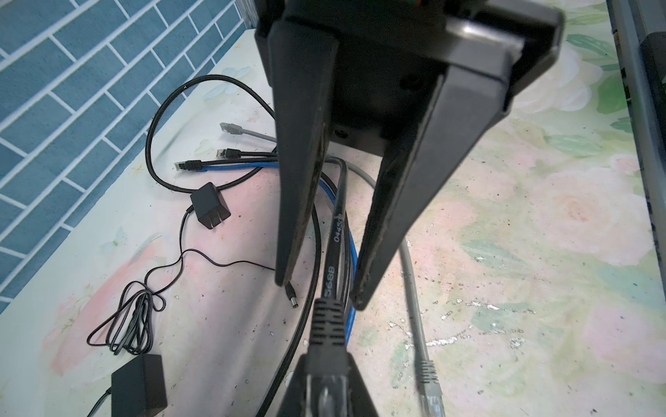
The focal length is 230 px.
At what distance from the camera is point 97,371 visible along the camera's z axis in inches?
10.31

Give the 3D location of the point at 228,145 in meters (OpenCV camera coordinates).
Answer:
(-0.164, -0.132, 0.399)

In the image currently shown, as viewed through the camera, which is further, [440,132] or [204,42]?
[204,42]

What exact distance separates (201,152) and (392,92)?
0.413 m

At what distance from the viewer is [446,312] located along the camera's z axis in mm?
205

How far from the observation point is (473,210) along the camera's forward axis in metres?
0.242

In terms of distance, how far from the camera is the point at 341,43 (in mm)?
73

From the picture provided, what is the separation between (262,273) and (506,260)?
245 millimetres

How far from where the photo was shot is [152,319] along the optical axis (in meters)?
0.276

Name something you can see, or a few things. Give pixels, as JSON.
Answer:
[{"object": "black cable", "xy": [336, 231]}]

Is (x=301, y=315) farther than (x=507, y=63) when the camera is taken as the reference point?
Yes

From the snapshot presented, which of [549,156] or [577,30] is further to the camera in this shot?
[577,30]

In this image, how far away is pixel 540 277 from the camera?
20.0cm

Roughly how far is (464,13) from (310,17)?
0.046m

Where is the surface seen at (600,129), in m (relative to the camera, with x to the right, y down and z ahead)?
(0.296, -0.099, 0.250)

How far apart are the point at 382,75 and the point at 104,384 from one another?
0.375 m

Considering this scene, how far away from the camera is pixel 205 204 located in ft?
1.006

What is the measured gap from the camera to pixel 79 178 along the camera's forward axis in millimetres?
414
